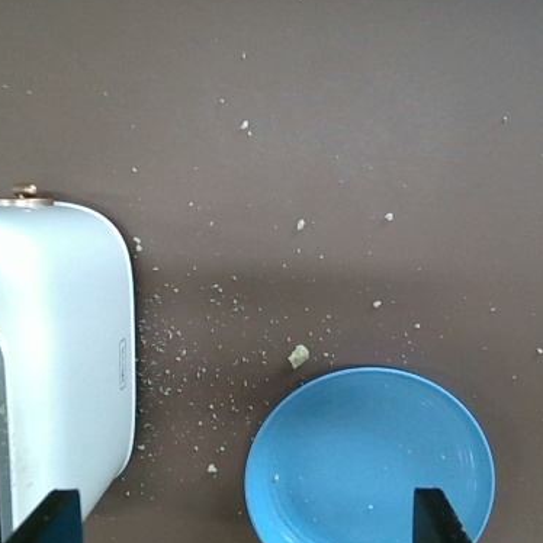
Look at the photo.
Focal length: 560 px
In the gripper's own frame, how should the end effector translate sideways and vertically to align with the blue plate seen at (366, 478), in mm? Shift 77 mm to the right and 121 mm down.
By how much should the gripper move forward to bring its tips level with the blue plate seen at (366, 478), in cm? Approx. 28.9 cm.
